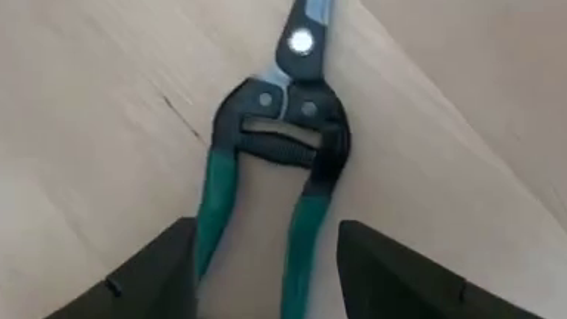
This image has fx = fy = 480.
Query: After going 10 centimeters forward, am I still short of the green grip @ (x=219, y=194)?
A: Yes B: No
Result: B: No
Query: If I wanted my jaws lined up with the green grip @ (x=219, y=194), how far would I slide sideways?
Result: Left 1.4 centimeters.
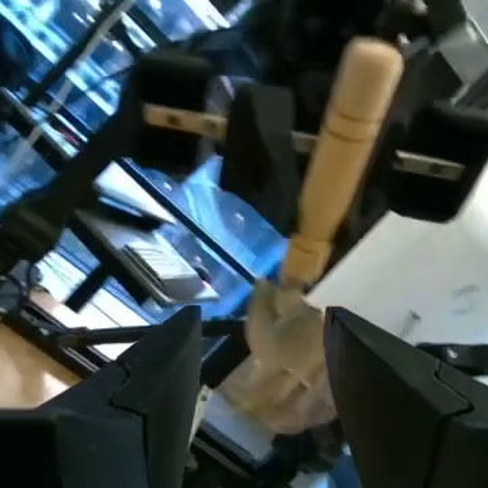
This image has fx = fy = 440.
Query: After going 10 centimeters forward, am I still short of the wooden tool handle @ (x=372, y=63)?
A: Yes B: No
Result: B: No
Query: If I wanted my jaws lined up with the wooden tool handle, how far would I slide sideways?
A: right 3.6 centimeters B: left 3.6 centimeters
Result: A: right 3.6 centimeters
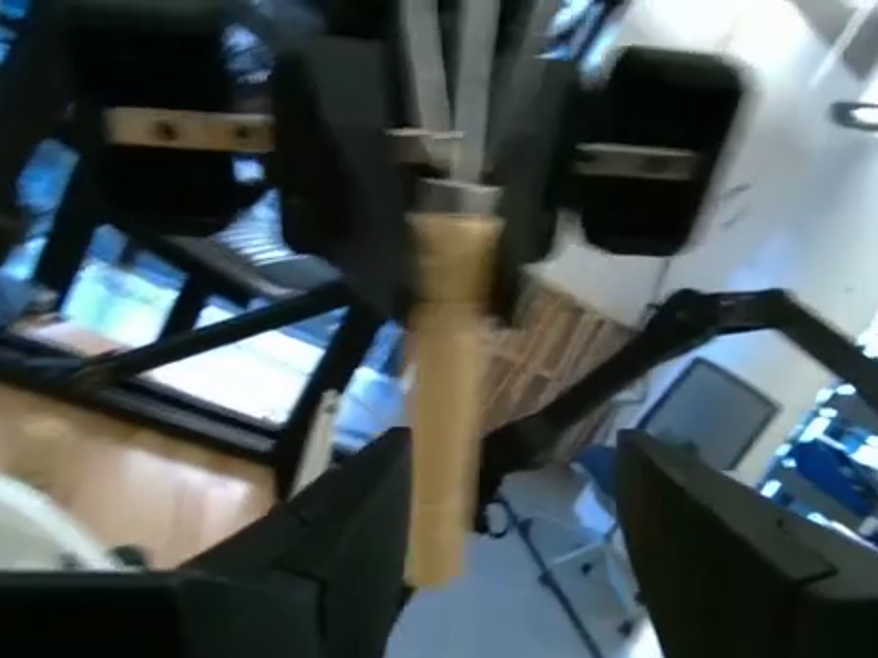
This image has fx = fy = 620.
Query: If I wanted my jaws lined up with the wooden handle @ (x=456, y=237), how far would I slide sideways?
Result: Left 1.0 centimeters.
